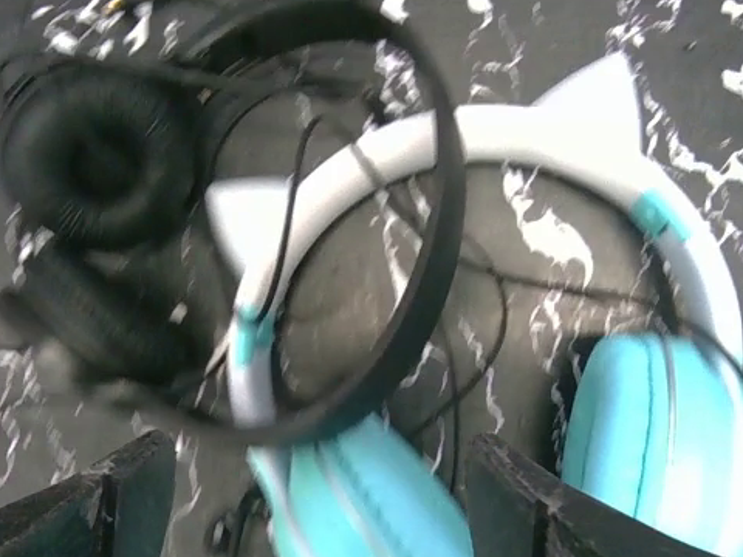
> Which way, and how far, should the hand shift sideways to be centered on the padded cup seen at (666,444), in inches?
About 3.9 in to the right.
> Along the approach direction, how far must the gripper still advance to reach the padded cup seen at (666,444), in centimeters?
The padded cup seen at (666,444): 2.4 cm.
